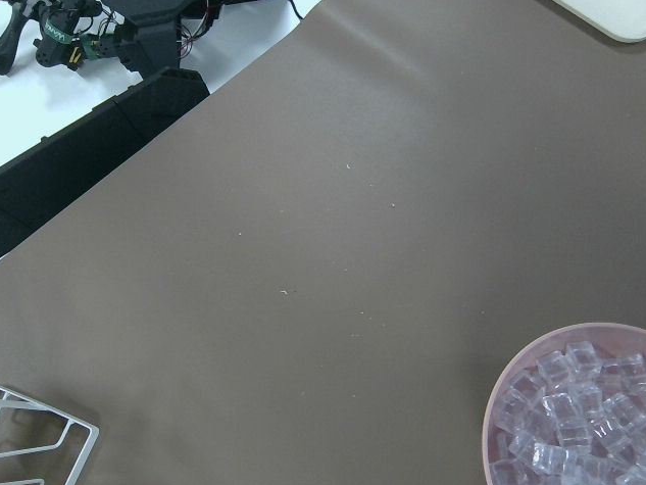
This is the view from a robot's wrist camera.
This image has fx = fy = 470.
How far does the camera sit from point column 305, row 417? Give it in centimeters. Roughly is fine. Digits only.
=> 45
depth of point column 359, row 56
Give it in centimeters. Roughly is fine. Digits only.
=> 61
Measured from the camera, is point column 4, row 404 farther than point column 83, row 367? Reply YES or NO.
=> NO
